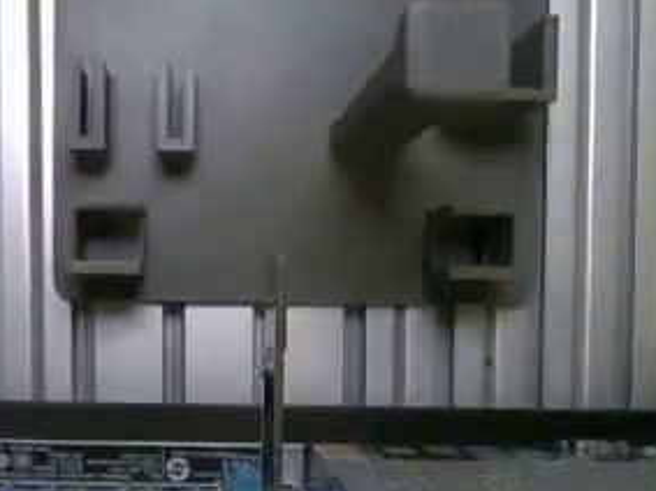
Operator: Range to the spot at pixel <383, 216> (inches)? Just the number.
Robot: 15.9
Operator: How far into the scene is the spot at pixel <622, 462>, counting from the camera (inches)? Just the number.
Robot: 14.0
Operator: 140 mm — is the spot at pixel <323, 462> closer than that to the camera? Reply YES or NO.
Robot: NO.
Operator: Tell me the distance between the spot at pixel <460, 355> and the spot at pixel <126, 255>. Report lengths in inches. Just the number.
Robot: 6.0
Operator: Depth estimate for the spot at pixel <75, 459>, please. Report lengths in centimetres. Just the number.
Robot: 36.2
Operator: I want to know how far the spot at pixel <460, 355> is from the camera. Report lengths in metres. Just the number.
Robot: 0.409
